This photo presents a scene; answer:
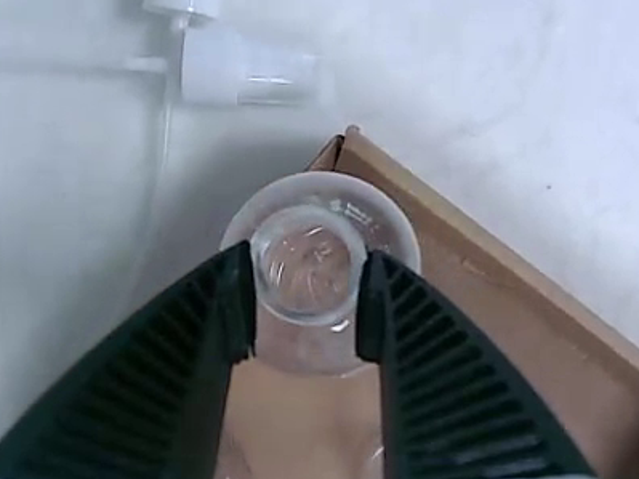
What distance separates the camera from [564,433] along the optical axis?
0.091 m

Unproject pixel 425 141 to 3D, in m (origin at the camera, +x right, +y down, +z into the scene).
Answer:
(0.033, -0.031, 0.226)

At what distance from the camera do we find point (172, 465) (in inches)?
3.53

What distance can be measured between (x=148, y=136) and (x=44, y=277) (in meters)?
0.055

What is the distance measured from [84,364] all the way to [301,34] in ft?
0.493

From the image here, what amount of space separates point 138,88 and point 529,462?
17.9 centimetres

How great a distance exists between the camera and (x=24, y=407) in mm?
228

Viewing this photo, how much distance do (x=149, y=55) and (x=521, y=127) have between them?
12.0 cm

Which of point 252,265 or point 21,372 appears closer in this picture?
point 252,265

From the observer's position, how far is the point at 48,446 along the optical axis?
8.9 centimetres

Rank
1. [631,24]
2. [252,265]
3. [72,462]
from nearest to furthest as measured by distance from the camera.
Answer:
1. [72,462]
2. [252,265]
3. [631,24]

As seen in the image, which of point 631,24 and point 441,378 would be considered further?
point 631,24

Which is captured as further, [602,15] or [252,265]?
[602,15]

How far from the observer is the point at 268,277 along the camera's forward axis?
0.154 m

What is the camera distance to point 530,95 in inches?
8.89

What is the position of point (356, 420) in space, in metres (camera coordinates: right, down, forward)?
(0.011, 0.056, 0.227)

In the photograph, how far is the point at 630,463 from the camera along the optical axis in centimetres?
22.5

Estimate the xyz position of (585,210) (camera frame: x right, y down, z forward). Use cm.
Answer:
(8.3, -0.9, 22.6)

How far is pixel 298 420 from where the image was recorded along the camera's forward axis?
22.8 cm

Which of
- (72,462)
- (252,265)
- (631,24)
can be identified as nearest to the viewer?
(72,462)

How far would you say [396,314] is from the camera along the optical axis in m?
0.122

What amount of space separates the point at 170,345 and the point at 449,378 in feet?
0.141

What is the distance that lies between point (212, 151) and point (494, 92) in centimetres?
9.1
